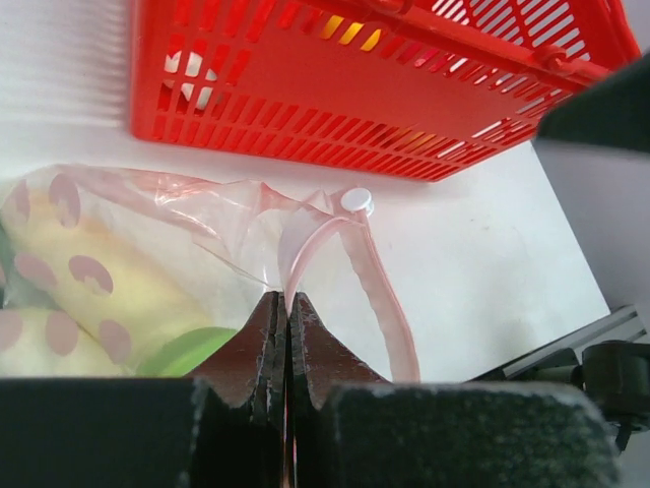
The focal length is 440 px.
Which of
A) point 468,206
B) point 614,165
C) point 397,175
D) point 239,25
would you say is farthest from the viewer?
point 614,165

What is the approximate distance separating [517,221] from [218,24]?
0.523 metres

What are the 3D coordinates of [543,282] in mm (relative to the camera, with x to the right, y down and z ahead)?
(304, 54, 635)

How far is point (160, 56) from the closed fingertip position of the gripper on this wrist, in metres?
0.234

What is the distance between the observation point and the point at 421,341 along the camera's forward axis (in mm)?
494

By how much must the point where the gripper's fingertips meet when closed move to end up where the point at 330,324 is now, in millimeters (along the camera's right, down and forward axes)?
(16, 59, 289)

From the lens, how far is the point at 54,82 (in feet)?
1.287

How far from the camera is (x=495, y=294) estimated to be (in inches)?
22.77

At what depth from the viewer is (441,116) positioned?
1.360 feet

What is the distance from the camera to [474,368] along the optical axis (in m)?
0.518

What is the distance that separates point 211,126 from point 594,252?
0.645 m

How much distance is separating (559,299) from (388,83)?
44.5cm

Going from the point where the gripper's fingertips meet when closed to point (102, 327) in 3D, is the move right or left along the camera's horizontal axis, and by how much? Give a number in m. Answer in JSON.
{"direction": "left", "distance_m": 0.163}

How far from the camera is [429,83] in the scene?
36.0 cm

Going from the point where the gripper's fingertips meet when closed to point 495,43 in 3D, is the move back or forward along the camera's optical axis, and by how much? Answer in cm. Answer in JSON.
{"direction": "forward", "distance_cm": 16.5}

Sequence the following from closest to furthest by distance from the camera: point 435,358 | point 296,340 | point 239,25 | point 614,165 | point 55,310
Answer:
1. point 296,340
2. point 239,25
3. point 55,310
4. point 435,358
5. point 614,165

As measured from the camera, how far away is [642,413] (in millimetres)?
433

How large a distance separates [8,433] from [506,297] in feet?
2.017

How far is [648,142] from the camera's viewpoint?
205mm

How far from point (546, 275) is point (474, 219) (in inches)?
5.48

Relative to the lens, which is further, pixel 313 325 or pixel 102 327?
pixel 102 327

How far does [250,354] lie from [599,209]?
778 mm

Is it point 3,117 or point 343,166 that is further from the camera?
point 343,166

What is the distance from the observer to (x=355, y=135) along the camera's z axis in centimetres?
43.4

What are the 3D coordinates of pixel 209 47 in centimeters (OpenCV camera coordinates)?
(-7.7, -13.1, 29.3)

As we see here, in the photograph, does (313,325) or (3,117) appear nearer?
(313,325)

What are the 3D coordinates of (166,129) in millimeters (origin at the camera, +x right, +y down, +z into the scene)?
(-140, -100, 385)
